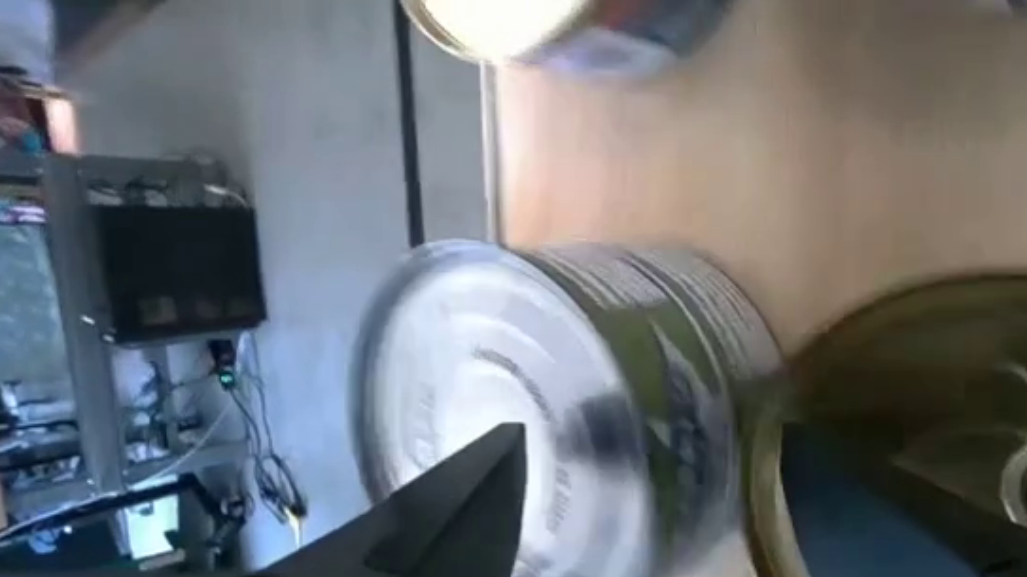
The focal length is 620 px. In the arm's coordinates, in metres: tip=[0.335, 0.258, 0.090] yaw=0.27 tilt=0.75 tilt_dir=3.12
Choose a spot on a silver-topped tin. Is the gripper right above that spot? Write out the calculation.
Silver-topped tin: pixel (545, 472)
Spot straight below the gripper: (662, 452)
Error right in the image: about -0.018 m
Error up in the image: about -0.004 m
Image right, in the arm's axes = (cos(yaw), sin(yaw)) = (cos(0.27), sin(0.27)) = (0.964, 0.267)
Image up, in the arm's axes = (-sin(yaw), cos(yaw)) = (-0.267, 0.964)
Move = error right * image right + error up * image up = -0.018 * (0.964, 0.267) + (-0.004) * (-0.267, 0.964) = (-0.016, -0.009) m
Goal = tip + move = (0.335, 0.258) + (-0.016, -0.009) = (0.319, 0.249) m
Length of the move = sqrt((-0.016)^2 + (-0.009)^2) = 0.018 m
Lined up (within 0.02 m)? 0.018 < 0.02, so yes
